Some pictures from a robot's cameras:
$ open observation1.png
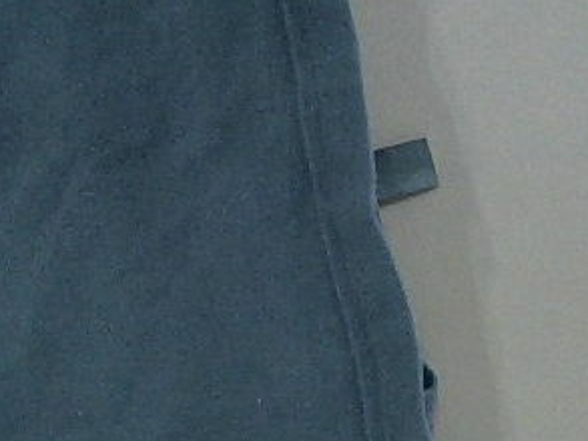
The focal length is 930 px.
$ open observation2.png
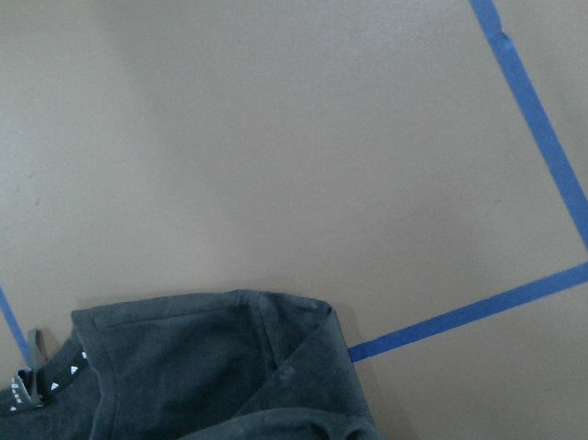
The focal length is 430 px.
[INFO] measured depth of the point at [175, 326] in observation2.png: 295 mm
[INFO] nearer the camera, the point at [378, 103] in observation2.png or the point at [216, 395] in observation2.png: the point at [378, 103] in observation2.png
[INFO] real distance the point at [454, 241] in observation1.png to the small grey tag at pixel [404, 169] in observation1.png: 28 mm
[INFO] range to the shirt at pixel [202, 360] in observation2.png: 295 mm
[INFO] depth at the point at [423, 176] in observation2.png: 247 mm
